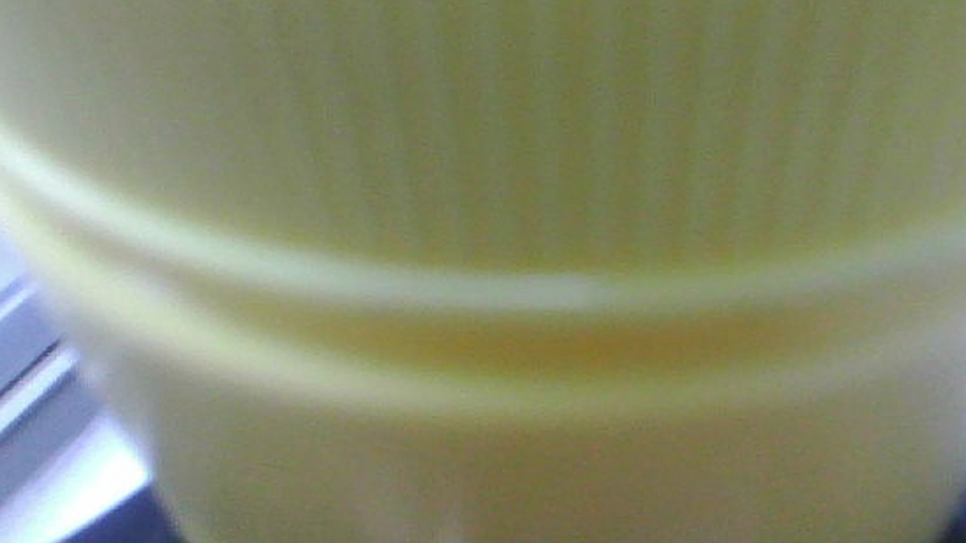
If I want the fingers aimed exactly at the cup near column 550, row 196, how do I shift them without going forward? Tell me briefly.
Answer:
Move 0.0 cm left and 2.5 cm up.
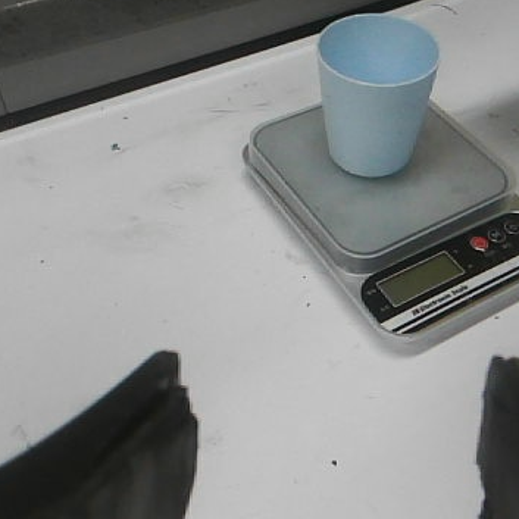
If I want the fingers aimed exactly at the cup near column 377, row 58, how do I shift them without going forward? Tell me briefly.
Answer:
Move 2.5 cm right and 2.0 cm up.
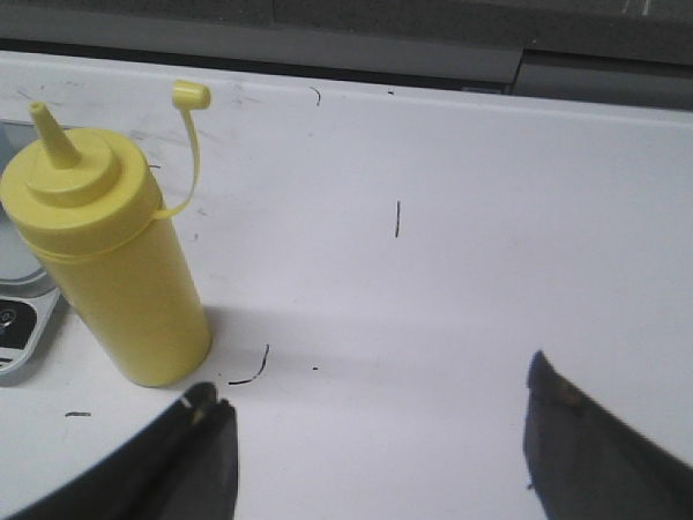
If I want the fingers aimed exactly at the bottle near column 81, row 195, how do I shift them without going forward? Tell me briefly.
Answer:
Move 11.7 cm left and 1.6 cm up.
